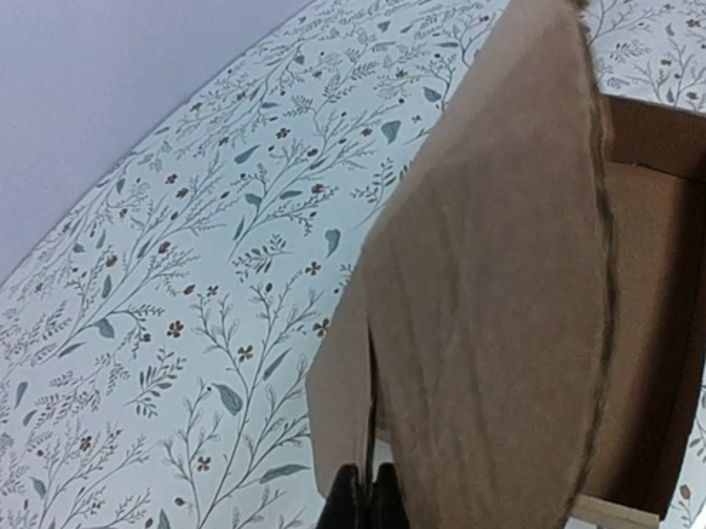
Q: which of the spot at <234, 106> and the spot at <80, 365> does the camera see from farther away
Reply in plain English.
A: Of the spot at <234, 106> and the spot at <80, 365>, the more remote from the camera is the spot at <234, 106>.
Q: Of the spot at <117, 211> and the spot at <328, 237>, which is a longer way from the camera? Reply in plain English.
A: Of the pair the spot at <117, 211> and the spot at <328, 237>, the one farther out is the spot at <117, 211>.
Q: What's the camera's distance to the spot at <47, 235>, in mm? Reply in plain English.
A: As far as I can tell, the spot at <47, 235> is 566mm from the camera.
Q: Please report the distance between the lens and the spot at <223, 227>. (Unit: mm) Reply in plain English.
A: The distance between the lens and the spot at <223, 227> is 442mm.
Q: the depth at the spot at <341, 220>, in mm? Reply in plain English.
A: Seen from the camera, the spot at <341, 220> lies at a depth of 397mm.
Q: How far is the spot at <234, 106> to the spot at <117, 211>, in mm? Reply in plain English.
A: The distance from the spot at <234, 106> to the spot at <117, 211> is 194mm.
Q: Find the distance between the spot at <223, 227> and the spot at <47, 235>. (Unit: mm) Reply in plain English.
A: The vector from the spot at <223, 227> to the spot at <47, 235> has a length of 314mm.
